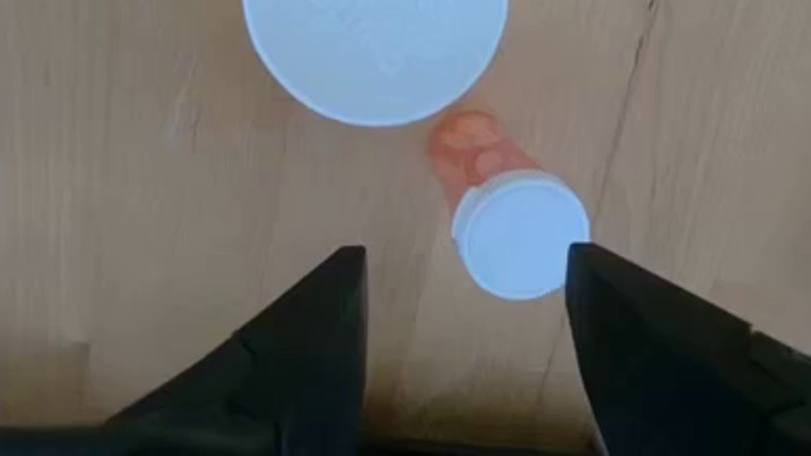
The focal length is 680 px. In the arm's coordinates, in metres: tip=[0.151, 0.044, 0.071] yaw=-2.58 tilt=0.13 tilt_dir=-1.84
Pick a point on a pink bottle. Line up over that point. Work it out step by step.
Pink bottle: at (522, 221)
Spot straight below the gripper: (450, 220)
Offset right in the picture: about 0.014 m
Offset up in the picture: about 0.000 m
Picture right, in the arm's axes = (cos(yaw), sin(yaw)) = (cos(-2.58), sin(-2.58)) = (-0.846, -0.533)
Picture up, in the arm's axes = (-sin(yaw), cos(yaw)) = (0.533, -0.846)
Move = offset right * picture right + offset up * picture up = 0.014 * (-0.846, -0.533) + 0.000 * (0.533, -0.846) = (-0.012, -0.007) m
Goal = tip + move = (0.151, 0.044) + (-0.012, -0.007) = (0.139, 0.037) m
Length of the move = sqrt((-0.012)^2 + (-0.007)^2) = 0.014 m
Already lined up (within 0.02 m)? 0.014 < 0.02, so yes
